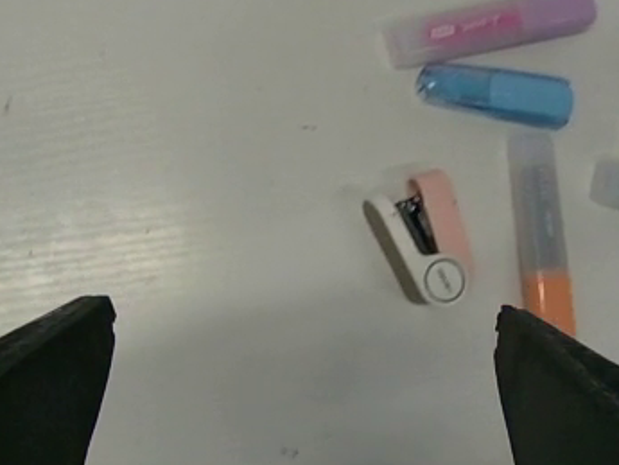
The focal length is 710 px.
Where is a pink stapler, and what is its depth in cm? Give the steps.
Pixel: (422, 236)
Opposite edges: (407, 197), (454, 302)
Apparent size = sqrt((454 - 407)**2 + (302 - 197)**2) = 115 px
True size ~ 5.6 cm
Distance = focal length * true size / apparent size = 710 * 5.6 / 115 = 34.6 cm
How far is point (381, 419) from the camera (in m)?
0.354
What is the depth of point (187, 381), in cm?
33.6
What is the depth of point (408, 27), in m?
0.362
